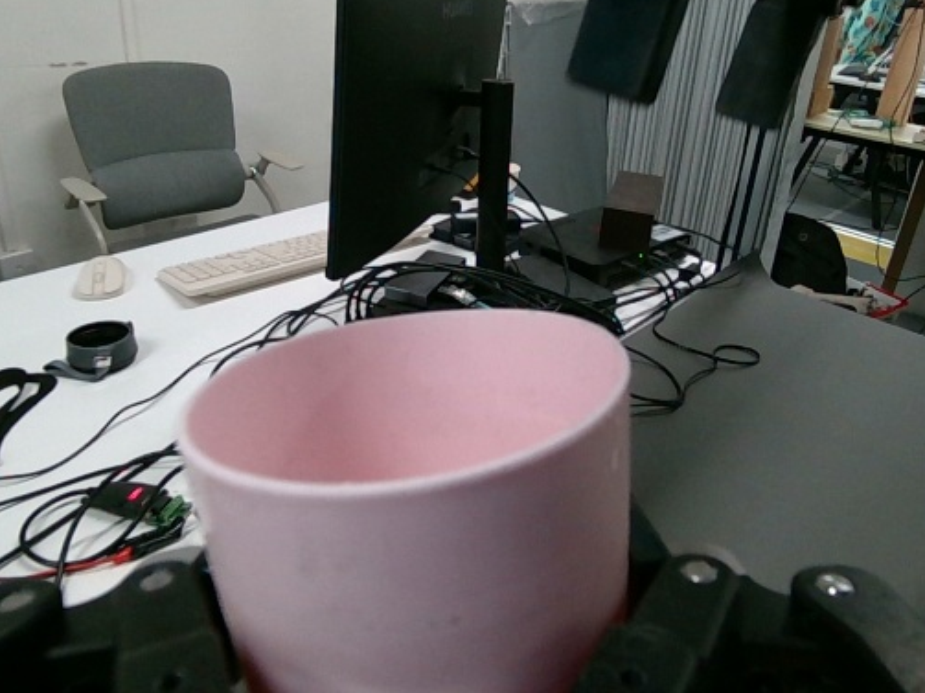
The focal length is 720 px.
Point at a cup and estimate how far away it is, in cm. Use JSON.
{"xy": [416, 491], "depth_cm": 8.7}
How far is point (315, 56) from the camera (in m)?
2.53
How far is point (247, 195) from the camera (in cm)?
225.1
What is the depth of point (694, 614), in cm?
10.0
